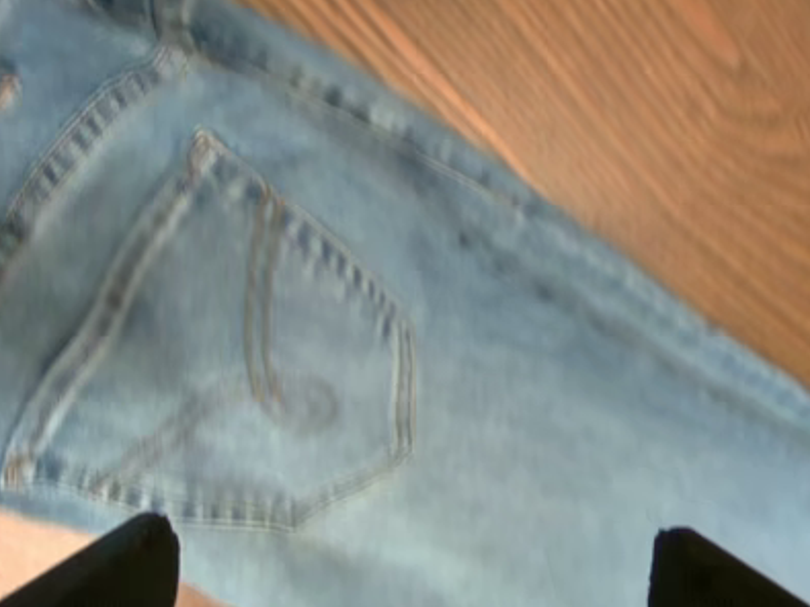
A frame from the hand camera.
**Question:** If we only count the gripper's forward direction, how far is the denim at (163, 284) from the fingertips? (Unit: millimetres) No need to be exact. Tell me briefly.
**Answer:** It's 179mm.

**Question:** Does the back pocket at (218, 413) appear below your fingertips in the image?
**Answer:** No.

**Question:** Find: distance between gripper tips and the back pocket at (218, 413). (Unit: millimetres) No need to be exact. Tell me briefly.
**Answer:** Approximately 213mm.

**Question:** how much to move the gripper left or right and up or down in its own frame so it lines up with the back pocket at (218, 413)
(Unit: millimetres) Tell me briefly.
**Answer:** It's 87mm left and 95mm down in the gripper's frame.

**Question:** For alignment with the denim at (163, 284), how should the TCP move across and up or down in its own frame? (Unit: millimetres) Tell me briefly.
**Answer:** It's 104mm left and 37mm down.

